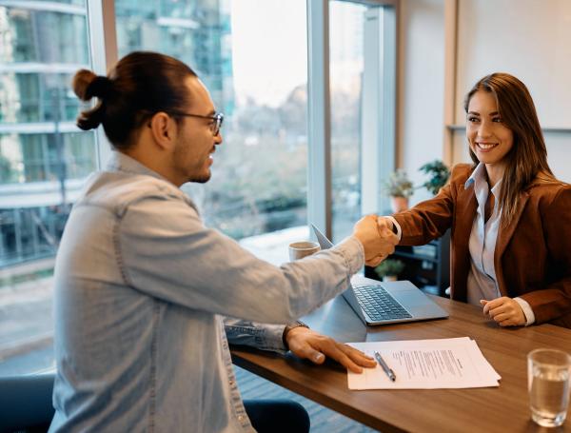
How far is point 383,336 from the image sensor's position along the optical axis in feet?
4.59

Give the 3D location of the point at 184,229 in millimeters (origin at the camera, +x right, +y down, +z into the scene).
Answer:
(-178, 23, 1011)

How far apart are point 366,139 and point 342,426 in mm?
2120

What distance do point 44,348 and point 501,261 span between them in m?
2.10

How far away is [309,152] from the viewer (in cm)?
357

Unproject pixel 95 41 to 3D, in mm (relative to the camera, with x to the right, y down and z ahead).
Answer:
(-816, -753, 2475)

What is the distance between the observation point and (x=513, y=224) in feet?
5.36

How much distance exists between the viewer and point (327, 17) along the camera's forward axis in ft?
10.9

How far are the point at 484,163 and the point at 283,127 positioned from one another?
185 centimetres

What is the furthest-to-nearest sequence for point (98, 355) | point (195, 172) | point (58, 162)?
point (58, 162) > point (195, 172) > point (98, 355)

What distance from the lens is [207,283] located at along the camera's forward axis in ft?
3.34

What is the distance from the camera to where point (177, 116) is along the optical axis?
1.14 m

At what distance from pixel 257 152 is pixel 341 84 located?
2.47 feet

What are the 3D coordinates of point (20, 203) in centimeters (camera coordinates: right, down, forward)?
(-116, -6, 251)

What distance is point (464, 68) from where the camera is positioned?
3646 mm

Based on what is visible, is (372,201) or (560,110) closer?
(560,110)

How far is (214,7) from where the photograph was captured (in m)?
3.07

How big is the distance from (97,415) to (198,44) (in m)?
2.36

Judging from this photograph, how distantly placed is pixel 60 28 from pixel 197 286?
1.94m

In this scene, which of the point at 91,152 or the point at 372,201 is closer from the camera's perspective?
the point at 91,152

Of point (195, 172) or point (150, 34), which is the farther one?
point (150, 34)

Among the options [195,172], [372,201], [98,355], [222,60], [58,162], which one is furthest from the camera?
[372,201]

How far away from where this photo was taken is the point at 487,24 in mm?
3482
